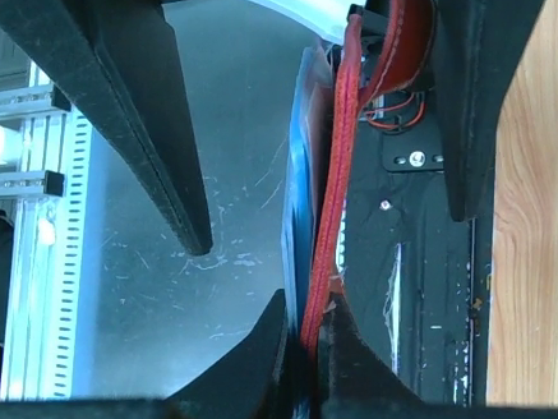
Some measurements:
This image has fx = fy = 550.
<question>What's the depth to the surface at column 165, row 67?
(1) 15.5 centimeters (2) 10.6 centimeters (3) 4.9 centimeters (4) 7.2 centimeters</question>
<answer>1</answer>
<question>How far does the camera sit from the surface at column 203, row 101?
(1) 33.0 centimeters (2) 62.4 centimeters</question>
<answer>2</answer>
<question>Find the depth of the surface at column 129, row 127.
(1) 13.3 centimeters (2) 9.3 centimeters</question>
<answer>1</answer>
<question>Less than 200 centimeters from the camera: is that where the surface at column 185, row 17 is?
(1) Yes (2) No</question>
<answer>1</answer>
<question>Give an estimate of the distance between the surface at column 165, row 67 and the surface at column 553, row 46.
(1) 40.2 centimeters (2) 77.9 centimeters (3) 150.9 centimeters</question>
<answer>1</answer>
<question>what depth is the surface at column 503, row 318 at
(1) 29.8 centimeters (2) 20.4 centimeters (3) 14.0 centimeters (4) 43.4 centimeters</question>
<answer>4</answer>
